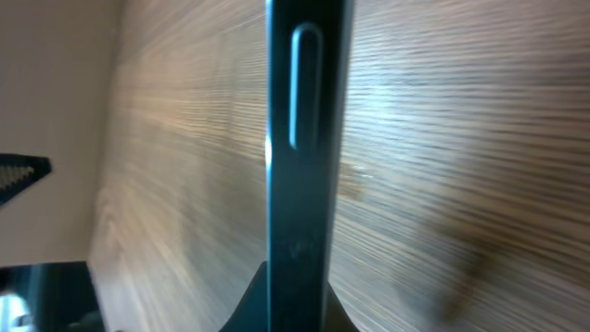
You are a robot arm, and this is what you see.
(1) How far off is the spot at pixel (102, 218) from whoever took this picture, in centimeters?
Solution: About 67.8 centimeters
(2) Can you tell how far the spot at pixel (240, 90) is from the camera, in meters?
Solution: About 0.243 meters
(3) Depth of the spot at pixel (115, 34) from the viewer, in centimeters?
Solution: About 71.8 centimeters
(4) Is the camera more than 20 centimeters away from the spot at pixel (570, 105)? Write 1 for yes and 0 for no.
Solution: 0
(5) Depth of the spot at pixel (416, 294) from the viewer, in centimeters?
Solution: About 12.5 centimeters
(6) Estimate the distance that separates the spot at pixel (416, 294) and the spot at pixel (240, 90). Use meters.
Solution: About 0.190 meters
